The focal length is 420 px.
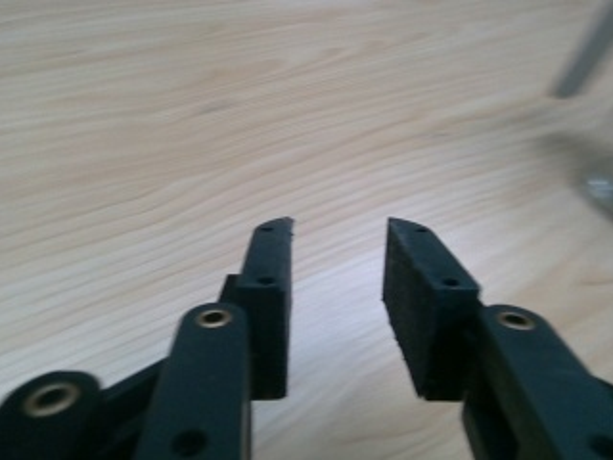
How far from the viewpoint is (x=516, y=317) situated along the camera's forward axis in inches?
2.87

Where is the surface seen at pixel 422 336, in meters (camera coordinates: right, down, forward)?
(0.023, 0.021, 0.083)

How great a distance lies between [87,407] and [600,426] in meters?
0.07

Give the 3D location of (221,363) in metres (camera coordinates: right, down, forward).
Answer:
(-0.013, 0.020, 0.061)

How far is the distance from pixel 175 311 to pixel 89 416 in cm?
15.8

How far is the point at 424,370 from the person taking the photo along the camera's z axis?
0.268 feet

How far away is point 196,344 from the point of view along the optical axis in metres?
0.07

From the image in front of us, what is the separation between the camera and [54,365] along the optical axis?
0.519 ft

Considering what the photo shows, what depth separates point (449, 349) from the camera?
0.08m

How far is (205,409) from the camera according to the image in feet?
0.17

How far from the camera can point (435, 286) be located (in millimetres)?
77

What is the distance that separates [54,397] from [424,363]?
0.207ft

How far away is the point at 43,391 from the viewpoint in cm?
5.6

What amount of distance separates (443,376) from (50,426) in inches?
2.61

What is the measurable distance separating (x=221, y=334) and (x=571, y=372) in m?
0.05

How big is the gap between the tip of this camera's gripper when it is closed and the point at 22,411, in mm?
77

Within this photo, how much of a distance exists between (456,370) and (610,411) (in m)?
0.03

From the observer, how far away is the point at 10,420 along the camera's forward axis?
0.05 m

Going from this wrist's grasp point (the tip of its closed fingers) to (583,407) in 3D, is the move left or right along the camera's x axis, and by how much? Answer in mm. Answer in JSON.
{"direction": "right", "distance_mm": 28}

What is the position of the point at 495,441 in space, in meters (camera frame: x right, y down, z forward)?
(0.030, 0.034, 0.066)

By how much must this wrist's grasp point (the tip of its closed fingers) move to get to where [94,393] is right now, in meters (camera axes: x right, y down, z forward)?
(-0.037, 0.015, -0.057)
